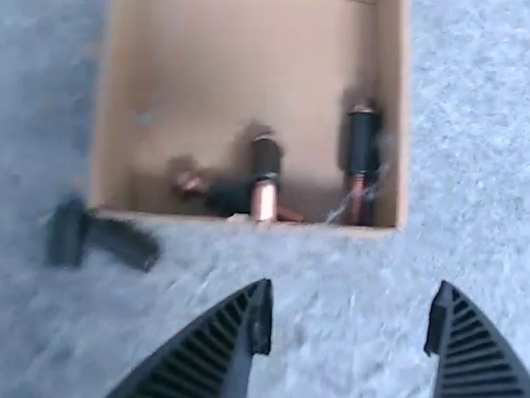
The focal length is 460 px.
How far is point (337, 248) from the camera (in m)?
0.275
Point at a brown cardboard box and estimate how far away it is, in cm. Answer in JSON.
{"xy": [218, 45], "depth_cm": 28.2}
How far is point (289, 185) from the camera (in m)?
0.276
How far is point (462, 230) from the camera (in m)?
0.283
